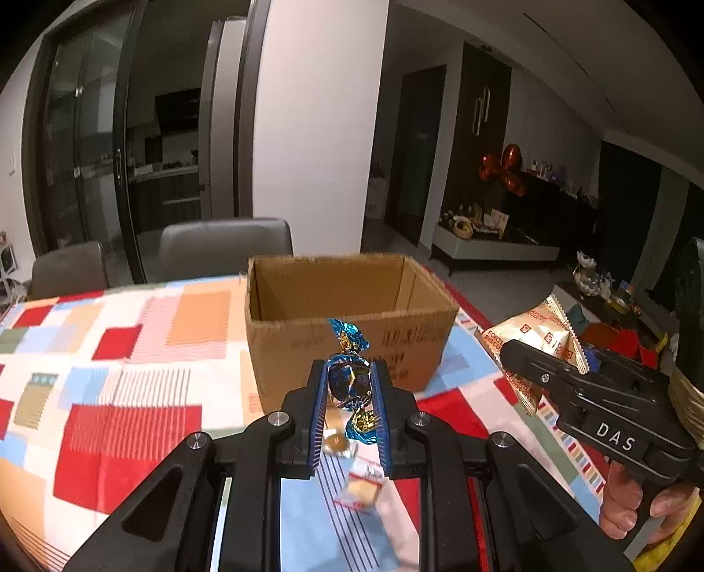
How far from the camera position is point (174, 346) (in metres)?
0.387

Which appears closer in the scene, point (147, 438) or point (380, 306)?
point (147, 438)

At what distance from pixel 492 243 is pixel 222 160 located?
2316mm

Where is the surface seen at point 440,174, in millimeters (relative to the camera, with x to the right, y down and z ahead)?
(888, -1215, 2330)

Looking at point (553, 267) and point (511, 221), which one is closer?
point (511, 221)

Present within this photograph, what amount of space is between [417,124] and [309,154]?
6.886ft

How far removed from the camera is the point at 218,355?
389 millimetres

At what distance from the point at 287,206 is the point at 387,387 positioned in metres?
1.317

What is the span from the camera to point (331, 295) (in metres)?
0.404

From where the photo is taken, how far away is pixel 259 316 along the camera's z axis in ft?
1.230

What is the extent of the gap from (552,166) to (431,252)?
2.130 m

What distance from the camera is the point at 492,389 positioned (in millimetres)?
378

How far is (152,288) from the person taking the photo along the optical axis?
51.6 cm

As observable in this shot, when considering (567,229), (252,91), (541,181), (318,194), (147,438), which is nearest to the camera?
(147,438)

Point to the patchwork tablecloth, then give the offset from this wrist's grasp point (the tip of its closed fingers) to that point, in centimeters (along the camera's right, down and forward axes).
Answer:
[132, 352], offset (-37.5, 5.8, 22.2)

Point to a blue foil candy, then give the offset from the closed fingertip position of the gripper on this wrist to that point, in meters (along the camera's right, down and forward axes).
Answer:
(348, 381), offset (0.000, 0.000, -0.018)

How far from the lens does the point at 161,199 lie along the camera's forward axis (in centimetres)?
246.7

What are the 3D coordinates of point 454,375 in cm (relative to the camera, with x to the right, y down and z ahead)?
(17.0, 12.3, 40.1)

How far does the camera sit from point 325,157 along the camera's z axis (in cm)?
118.6
